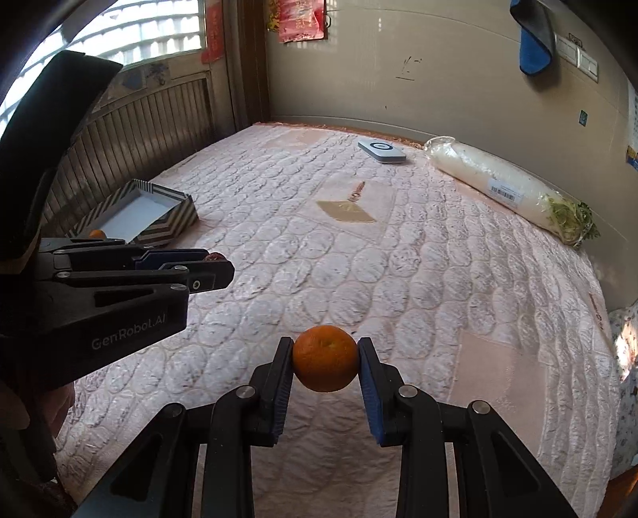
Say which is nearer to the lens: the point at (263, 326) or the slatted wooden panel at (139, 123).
point at (263, 326)
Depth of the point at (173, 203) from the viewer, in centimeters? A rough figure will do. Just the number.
28
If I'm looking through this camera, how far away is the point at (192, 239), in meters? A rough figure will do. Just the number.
0.25
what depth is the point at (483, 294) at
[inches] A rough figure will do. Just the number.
8
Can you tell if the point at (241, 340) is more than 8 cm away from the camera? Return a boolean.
true
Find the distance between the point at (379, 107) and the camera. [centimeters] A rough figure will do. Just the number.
58
